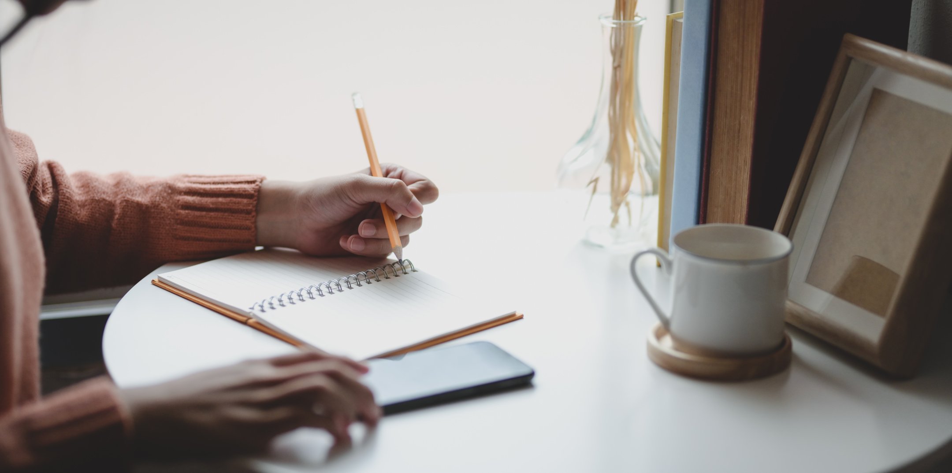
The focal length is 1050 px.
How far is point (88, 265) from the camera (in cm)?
95.0
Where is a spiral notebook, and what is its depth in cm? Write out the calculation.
Pixel: (335, 300)
Edges: (155, 280), (521, 317)
Span in the image = √((521 − 155)² + (317 − 280)²) = 368 px
True span ≈ 28.5 cm
Depth = focal length × true span ÷ span in the image = 1050 × 28.5 ÷ 368 = 81.3 cm
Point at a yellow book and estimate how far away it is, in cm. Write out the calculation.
Pixel: (669, 124)
Edges: (662, 247), (675, 13)
Span in the image = √((675 − 662)² + (247 − 13)²) = 234 px
True span ≈ 20.0 cm
Depth = focal length × true span ÷ span in the image = 1050 × 20.0 ÷ 234 = 89.7 cm
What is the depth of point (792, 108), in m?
0.810
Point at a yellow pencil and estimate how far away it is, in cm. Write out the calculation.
Pixel: (377, 174)
Edges: (354, 92), (400, 258)
Span in the image = √((400 − 354)² + (258 − 92)²) = 172 px
True span ≈ 14.7 cm
Depth = focal length × true span ÷ span in the image = 1050 × 14.7 ÷ 172 = 89.7 cm
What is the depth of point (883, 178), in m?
0.738
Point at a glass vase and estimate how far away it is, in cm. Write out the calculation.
Pixel: (616, 150)
Edges: (616, 247), (618, 21)
Span in the image = √((618 − 616)² + (247 − 21)²) = 226 px
True span ≈ 20.2 cm
Depth = focal length × true span ÷ span in the image = 1050 × 20.2 ÷ 226 = 93.8 cm
